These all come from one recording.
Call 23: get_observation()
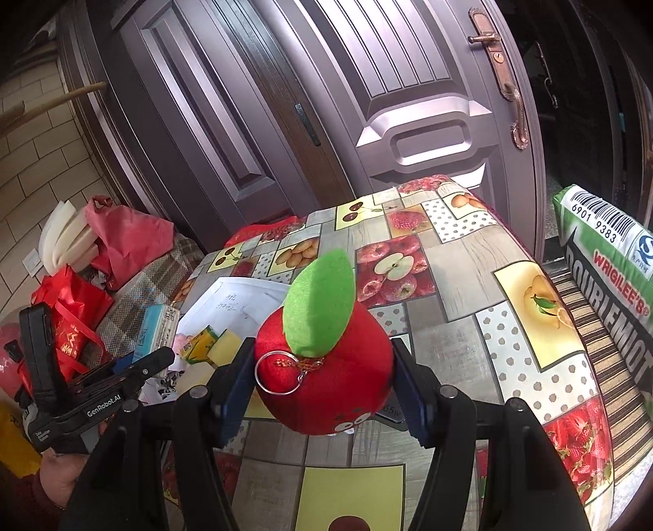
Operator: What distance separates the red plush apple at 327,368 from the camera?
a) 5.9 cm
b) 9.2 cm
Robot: b
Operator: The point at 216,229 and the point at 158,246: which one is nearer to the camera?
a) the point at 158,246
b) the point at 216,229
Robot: a
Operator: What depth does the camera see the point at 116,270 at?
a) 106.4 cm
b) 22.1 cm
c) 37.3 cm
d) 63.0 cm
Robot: d
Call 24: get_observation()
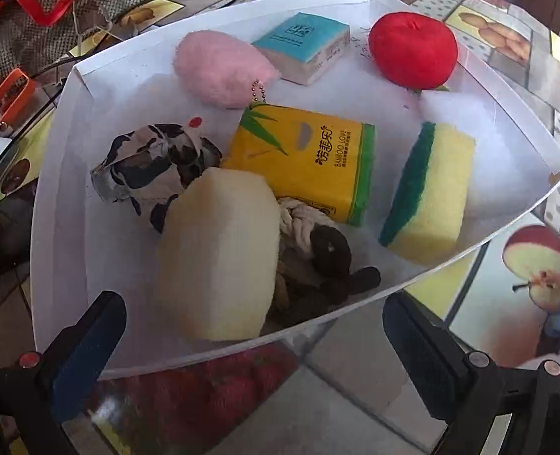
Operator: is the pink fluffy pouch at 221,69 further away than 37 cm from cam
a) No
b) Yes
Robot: a
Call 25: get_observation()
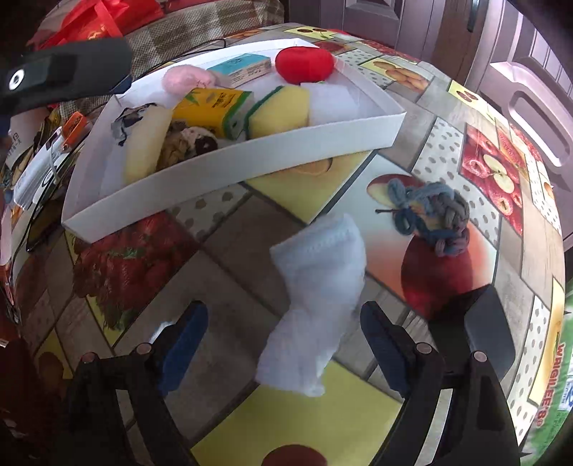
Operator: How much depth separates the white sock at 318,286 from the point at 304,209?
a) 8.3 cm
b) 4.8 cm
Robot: b
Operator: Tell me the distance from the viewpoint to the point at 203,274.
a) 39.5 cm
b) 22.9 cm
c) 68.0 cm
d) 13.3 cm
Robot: d
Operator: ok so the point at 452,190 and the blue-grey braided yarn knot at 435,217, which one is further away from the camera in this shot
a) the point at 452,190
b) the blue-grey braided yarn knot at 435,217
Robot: b
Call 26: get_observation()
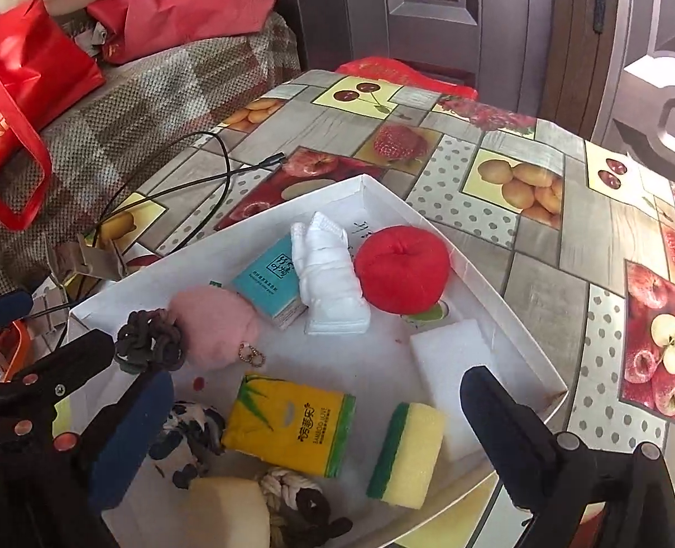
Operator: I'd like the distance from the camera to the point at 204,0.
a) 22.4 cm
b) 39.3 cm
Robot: b
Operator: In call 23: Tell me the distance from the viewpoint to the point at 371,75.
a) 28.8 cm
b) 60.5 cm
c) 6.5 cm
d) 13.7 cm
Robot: b
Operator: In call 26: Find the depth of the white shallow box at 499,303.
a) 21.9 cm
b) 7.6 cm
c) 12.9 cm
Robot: a
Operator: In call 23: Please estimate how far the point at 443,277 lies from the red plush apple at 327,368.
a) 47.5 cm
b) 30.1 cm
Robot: b
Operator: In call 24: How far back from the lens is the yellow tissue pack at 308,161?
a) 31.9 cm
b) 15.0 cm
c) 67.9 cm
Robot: b
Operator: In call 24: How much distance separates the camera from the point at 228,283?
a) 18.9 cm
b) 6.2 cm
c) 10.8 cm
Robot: c
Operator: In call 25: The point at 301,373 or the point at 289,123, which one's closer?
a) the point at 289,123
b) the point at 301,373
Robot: b
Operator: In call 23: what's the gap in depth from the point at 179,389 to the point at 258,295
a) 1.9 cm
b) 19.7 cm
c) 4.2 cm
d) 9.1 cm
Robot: b
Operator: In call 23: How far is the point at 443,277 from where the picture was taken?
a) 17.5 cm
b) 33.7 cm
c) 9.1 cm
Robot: b
